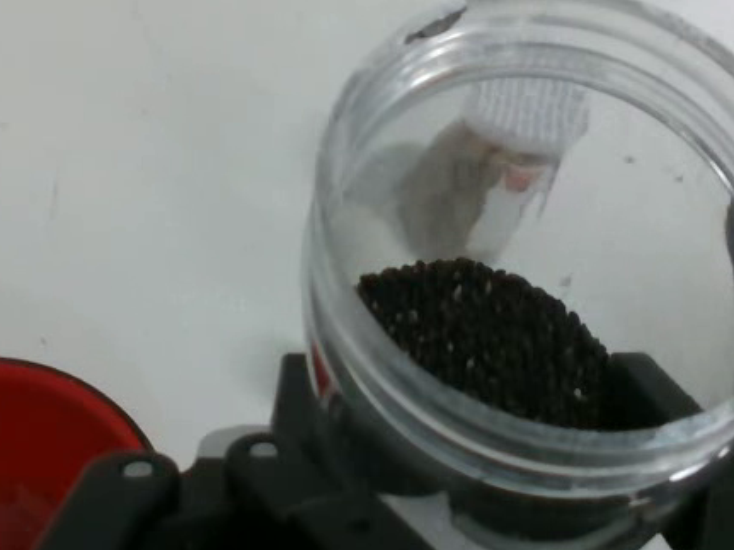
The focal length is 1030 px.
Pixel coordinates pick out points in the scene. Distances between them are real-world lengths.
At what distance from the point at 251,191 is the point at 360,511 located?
45.3cm

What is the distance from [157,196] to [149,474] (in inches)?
16.61

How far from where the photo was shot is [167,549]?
133 mm

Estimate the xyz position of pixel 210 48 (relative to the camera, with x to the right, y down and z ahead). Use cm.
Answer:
(-9.2, -13.3, 60.3)

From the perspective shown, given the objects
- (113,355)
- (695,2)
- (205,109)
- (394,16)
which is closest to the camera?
(113,355)

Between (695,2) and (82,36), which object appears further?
(695,2)

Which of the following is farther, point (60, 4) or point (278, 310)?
point (60, 4)

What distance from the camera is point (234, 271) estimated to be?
536 millimetres

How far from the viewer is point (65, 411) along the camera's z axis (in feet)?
1.389

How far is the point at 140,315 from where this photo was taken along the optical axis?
51.1 centimetres

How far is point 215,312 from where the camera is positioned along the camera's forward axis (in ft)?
1.712

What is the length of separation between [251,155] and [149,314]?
4.55 inches

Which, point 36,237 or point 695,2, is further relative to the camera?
point 695,2

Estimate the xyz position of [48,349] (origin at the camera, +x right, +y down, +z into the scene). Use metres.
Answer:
(-0.154, 0.036, 0.490)

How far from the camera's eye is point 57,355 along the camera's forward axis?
490 millimetres

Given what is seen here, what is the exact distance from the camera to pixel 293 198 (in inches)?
22.35

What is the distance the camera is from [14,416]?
16.84 inches

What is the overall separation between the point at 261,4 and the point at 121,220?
0.589ft

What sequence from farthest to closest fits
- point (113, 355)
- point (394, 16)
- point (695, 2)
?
point (695, 2) → point (394, 16) → point (113, 355)

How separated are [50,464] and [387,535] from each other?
358mm

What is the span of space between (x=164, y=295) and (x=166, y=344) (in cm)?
2.8

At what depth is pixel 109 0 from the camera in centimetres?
60.3

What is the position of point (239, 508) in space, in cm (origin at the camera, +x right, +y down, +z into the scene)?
(-1.7, 3.2, 13.8)
